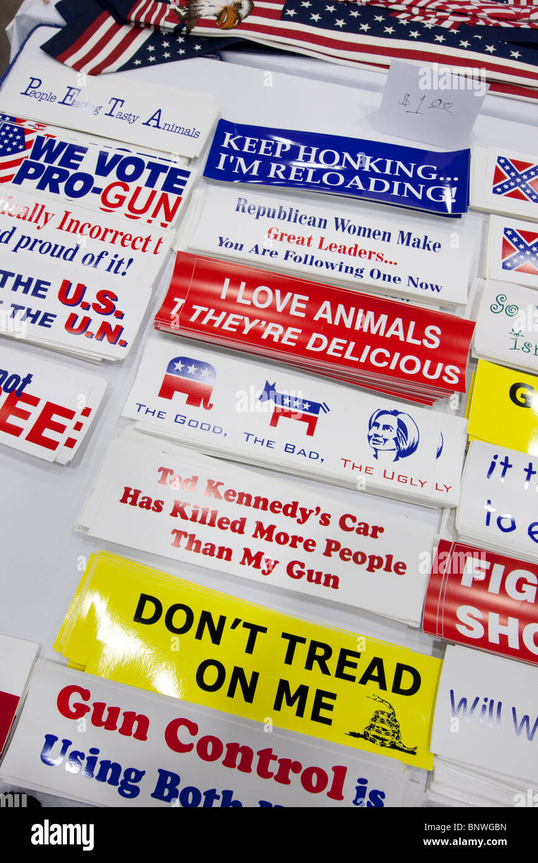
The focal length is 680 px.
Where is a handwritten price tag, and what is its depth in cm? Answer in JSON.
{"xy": [431, 103], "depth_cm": 68.2}
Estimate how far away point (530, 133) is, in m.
0.735
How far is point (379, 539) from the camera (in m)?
0.540
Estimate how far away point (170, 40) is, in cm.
76.0
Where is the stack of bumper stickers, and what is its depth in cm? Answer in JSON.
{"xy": [250, 661], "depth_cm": 51.3}
